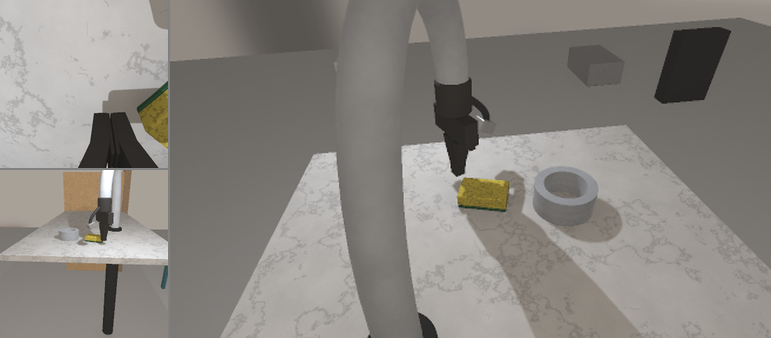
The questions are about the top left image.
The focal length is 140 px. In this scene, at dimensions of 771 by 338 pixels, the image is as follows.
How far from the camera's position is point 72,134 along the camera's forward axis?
129 mm

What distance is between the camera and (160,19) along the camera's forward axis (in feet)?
0.245

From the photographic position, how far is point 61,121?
0.121 metres

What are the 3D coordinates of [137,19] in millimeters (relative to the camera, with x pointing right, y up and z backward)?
(35, 43, -77)

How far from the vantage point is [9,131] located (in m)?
0.137

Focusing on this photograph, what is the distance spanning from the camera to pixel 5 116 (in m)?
0.126

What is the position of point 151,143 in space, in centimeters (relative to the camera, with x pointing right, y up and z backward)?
(7.6, -6.9, -13.2)

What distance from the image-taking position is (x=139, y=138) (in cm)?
12.8

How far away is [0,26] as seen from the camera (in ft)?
0.274

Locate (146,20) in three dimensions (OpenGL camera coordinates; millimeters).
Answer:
(41, 43, -76)

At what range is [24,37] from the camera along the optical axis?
8.7cm

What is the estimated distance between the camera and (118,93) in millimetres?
103
